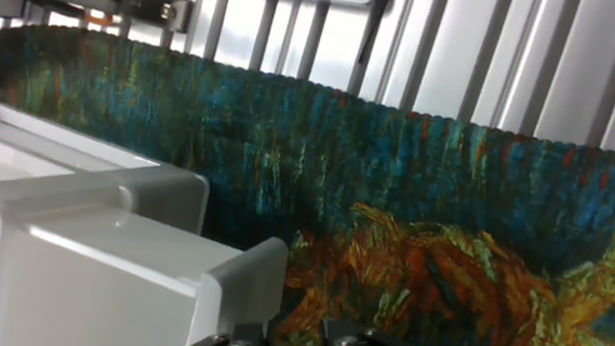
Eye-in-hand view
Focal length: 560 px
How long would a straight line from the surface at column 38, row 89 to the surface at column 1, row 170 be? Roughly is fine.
approx. 17 centimetres
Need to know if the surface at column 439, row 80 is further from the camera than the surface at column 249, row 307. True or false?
true
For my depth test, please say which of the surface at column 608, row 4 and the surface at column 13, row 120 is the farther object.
the surface at column 13, row 120
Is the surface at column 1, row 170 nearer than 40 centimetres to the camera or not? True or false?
true
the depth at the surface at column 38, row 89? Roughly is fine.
approx. 49 centimetres
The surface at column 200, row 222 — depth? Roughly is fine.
approx. 45 centimetres
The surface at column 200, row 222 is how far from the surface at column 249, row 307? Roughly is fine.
approx. 18 centimetres
